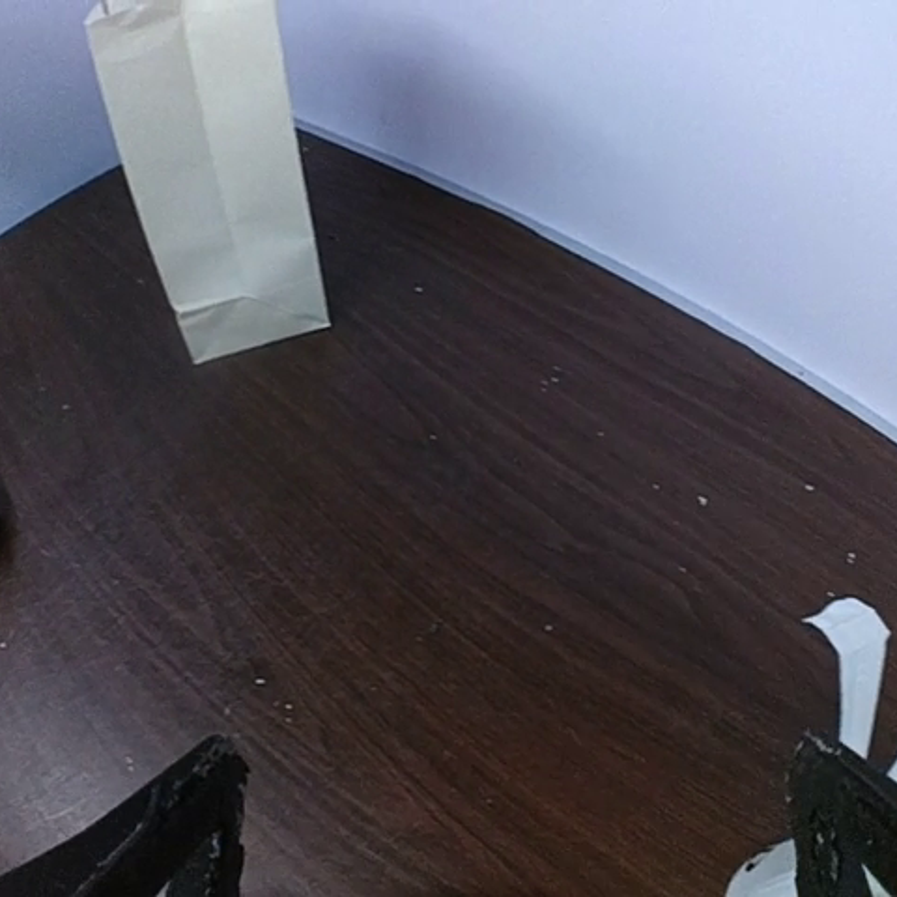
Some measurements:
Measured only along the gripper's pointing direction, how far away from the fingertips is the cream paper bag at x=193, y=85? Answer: 28.8 centimeters.
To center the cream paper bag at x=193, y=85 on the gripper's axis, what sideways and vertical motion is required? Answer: Left 18.3 centimeters, up 15.8 centimeters.
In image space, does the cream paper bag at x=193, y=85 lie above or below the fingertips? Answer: Above.
